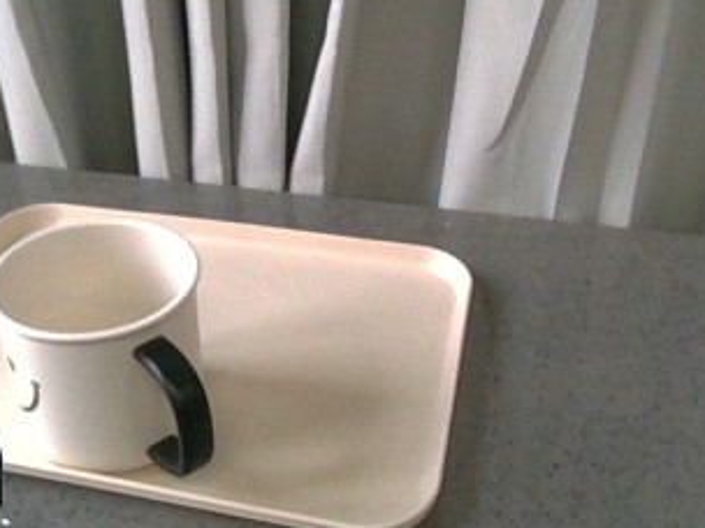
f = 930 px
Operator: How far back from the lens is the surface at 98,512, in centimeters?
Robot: 41.0 centimeters
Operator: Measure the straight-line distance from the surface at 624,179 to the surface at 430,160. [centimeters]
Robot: 13.0 centimeters
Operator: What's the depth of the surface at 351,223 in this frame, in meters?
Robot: 0.631 meters
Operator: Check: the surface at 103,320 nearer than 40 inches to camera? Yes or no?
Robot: yes
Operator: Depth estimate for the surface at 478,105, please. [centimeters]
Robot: 58.6 centimeters
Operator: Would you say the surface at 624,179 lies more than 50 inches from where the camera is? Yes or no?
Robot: no
